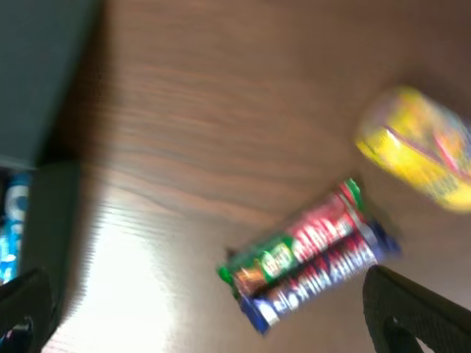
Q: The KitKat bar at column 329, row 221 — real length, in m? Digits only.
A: 0.134
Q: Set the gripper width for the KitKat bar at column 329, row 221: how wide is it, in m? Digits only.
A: 0.035
